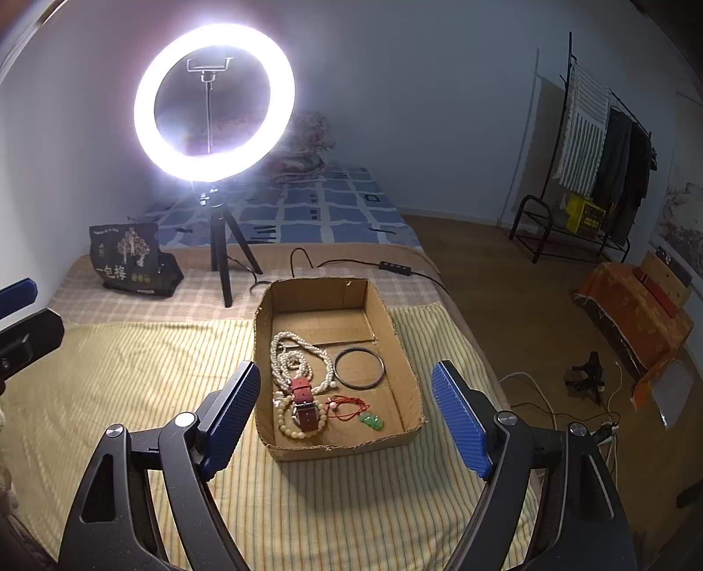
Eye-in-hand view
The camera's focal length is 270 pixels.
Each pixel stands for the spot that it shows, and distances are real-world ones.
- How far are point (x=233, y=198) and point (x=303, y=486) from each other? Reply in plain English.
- About 95.9 centimetres.
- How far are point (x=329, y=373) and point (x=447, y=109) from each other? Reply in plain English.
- About 172.6 centimetres.
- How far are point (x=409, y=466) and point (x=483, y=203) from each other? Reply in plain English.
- About 198.8 centimetres.
